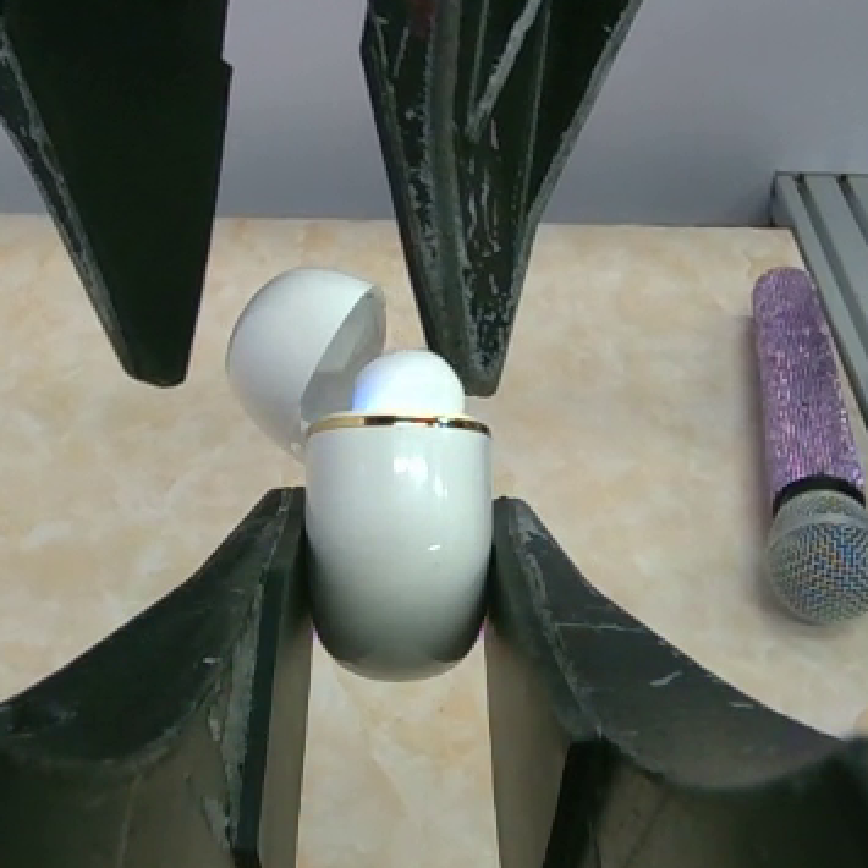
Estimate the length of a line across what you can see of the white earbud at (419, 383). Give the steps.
Actual size ≈ 1.2 cm
Edges: (355, 380), (460, 386)
Size in pixels = √((460 - 355)² + (386 - 380)²) = 105 px
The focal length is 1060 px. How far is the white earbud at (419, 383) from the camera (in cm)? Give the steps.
Distance from the camera = focal length · actual size / size in pixels = 1060 · 1.2 / 105 = 12.1 cm
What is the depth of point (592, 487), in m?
0.53
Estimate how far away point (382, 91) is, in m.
0.13
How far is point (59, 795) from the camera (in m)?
0.04
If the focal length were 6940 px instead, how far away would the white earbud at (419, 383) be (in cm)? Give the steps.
Distance from the camera = focal length · actual size / size in pixels = 6940 · 1.2 / 105 = 79.3 cm
